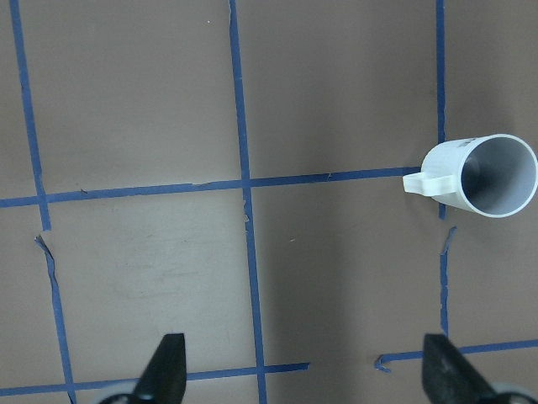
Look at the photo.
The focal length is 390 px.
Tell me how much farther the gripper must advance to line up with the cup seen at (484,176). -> For the fingertips to be even with the cup seen at (484,176), the arm must advance 0.316 m.
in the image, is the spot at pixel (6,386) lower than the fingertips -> Yes.
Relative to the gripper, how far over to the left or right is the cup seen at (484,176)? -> Lining my fingers up with the cup seen at (484,176) takes a sideways move of 0.240 m right.
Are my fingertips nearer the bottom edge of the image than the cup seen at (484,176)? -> Yes.
